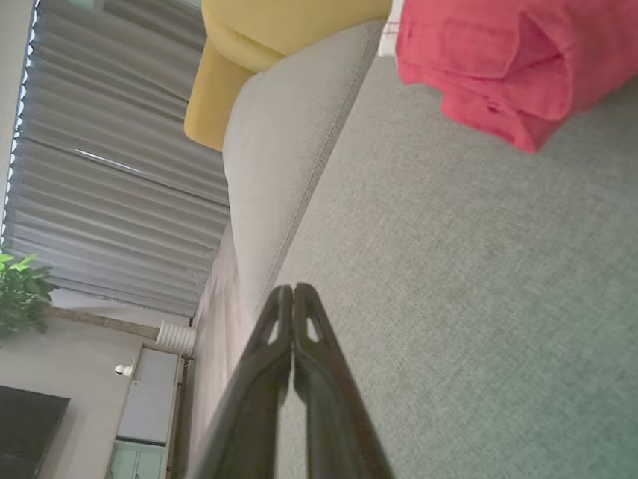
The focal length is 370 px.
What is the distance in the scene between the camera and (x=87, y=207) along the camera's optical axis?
3.442 meters

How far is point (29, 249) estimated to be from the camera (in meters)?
3.437

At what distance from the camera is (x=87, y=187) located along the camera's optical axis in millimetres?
3379

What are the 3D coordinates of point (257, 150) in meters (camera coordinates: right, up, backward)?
(-0.156, 0.223, -0.934)

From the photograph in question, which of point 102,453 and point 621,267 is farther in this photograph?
point 102,453

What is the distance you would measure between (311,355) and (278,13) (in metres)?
0.969

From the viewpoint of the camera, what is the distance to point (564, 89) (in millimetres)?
117

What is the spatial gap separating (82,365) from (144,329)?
0.600 meters

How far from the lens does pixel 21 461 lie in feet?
6.330

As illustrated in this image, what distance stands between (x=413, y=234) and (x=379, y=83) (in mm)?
188

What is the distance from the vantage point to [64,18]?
2.907 m

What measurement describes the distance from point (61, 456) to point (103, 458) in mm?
259

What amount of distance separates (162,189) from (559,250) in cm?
381.9

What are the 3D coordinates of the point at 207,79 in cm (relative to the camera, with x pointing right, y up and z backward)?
(-76.3, 109.1, -253.4)

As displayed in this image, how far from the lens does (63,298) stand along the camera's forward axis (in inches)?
141.22

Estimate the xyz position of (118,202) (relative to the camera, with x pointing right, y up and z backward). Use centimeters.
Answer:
(-196.8, 36.6, -349.8)

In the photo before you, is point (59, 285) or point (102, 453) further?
point (59, 285)

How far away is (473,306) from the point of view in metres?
0.159

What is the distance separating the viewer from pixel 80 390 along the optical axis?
2.610 metres

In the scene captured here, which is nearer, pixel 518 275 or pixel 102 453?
pixel 518 275

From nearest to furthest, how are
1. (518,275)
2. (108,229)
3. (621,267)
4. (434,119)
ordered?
(621,267)
(518,275)
(434,119)
(108,229)

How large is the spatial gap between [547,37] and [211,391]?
2.453 m

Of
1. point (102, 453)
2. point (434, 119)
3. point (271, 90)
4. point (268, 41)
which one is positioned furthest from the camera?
point (102, 453)
